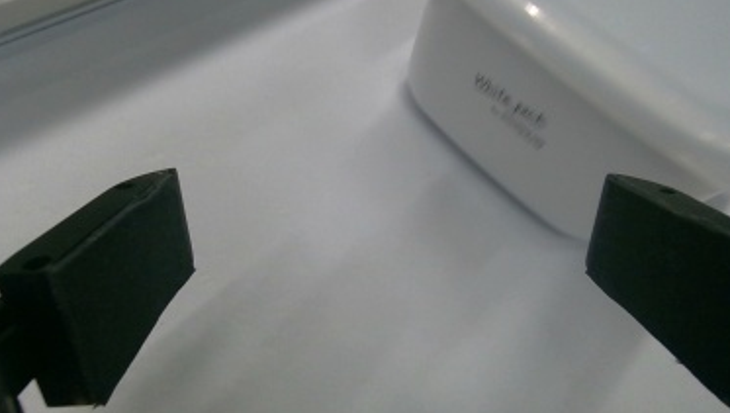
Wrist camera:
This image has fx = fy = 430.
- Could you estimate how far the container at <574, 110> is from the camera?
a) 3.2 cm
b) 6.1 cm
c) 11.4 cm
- c
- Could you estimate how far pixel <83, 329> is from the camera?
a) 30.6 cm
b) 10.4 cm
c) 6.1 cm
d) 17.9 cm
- c
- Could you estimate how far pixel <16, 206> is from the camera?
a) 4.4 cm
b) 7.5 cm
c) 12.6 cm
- c
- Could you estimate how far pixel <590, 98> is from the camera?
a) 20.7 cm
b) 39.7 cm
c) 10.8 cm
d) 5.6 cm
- c
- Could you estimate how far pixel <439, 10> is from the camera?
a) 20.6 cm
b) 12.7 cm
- b
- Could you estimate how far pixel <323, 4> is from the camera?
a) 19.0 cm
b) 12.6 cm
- a
